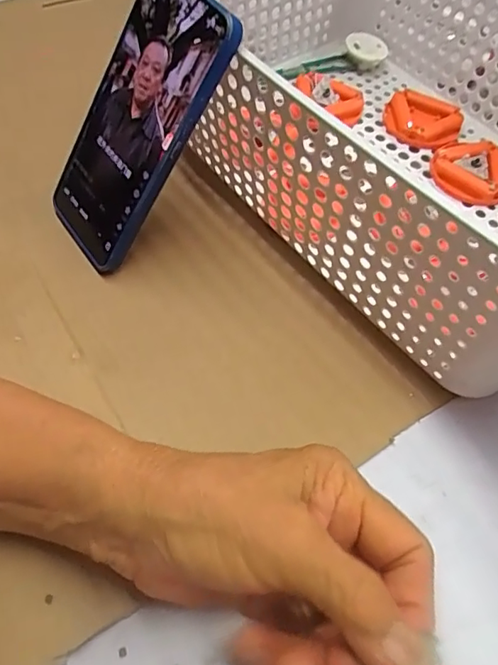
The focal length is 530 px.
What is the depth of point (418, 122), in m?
0.435
